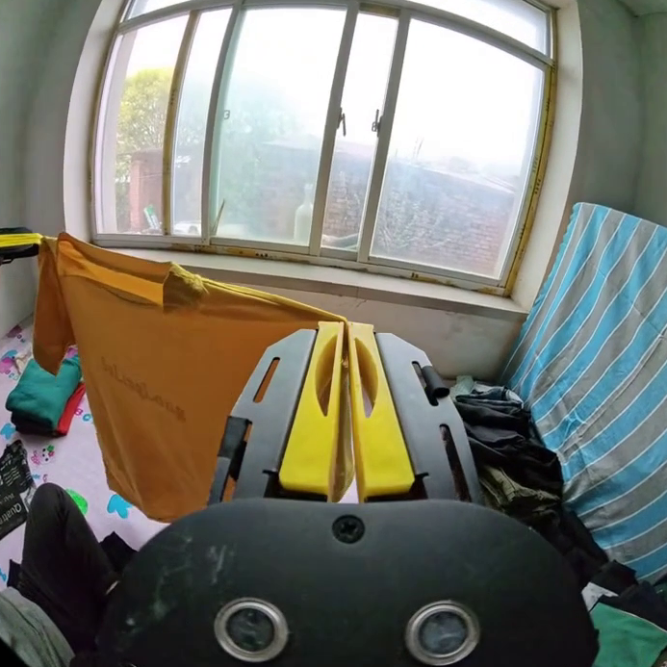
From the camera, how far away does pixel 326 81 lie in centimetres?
102.6

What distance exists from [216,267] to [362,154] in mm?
969

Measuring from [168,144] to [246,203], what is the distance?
2.029 feet

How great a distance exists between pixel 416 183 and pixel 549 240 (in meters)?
0.836

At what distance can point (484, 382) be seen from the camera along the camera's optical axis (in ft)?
5.214

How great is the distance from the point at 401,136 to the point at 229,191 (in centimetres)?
99.9

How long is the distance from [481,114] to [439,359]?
147.3 cm

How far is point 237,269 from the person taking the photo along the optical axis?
1307 millimetres

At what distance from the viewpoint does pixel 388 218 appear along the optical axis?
1.406 metres

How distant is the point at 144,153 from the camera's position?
118.9 centimetres

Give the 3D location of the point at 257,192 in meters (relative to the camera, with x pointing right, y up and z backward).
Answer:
(-0.431, 0.777, -1.355)

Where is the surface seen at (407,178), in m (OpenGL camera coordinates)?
(0.400, 0.837, -1.286)

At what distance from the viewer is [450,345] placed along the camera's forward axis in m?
1.506

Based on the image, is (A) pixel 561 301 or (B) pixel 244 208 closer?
(A) pixel 561 301

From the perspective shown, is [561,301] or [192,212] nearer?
[561,301]

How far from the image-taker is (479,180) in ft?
4.126

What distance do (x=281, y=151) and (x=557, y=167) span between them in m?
1.579

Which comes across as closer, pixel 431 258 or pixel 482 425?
pixel 482 425

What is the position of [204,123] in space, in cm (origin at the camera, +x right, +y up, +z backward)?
(-73.4, 114.7, -112.6)

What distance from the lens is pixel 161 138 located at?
1.148 metres

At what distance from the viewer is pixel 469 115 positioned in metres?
1.067
